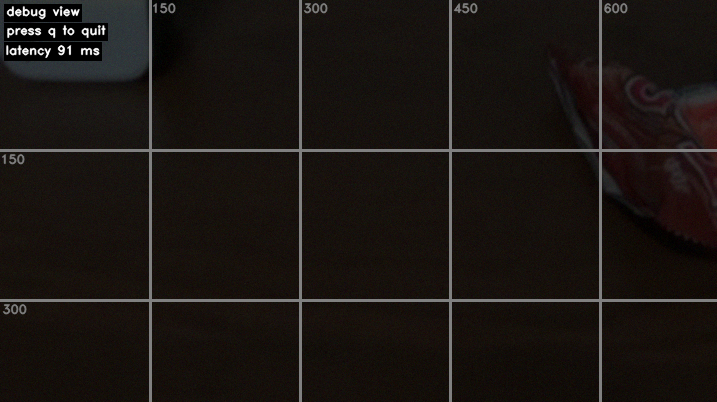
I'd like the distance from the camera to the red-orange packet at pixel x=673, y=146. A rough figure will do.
36 cm
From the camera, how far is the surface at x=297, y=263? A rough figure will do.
37 cm
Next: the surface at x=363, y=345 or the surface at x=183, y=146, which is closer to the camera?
the surface at x=363, y=345
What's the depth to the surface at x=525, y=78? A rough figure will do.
49 cm
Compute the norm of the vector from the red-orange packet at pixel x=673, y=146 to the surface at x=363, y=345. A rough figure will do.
16 cm
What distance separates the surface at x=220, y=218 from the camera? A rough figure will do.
39 cm
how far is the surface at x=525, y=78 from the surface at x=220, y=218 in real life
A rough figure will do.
20 cm
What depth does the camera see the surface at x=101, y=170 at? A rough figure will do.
43 cm
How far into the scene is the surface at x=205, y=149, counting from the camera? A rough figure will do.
44 cm
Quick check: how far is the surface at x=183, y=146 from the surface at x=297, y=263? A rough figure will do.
11 cm
